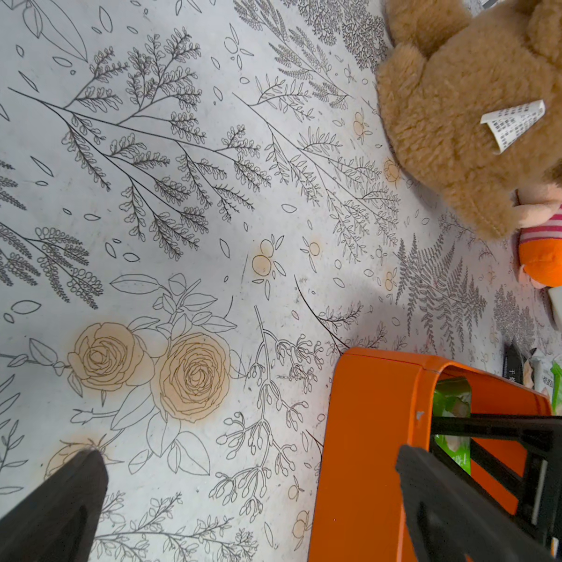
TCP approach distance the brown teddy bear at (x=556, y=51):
14.3cm.
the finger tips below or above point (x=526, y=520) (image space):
Above.
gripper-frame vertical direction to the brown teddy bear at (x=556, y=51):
Up.
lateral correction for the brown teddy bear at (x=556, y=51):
Right.
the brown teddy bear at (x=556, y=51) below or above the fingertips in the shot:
Above.
